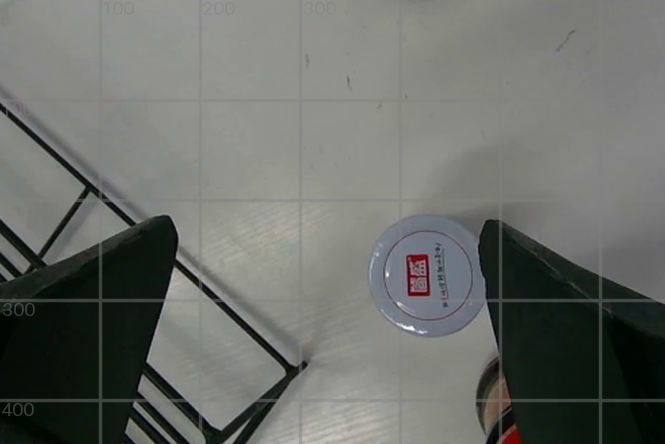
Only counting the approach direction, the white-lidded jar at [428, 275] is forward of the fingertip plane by 1.9 inches.
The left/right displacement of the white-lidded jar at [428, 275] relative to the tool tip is 1.9 inches right.
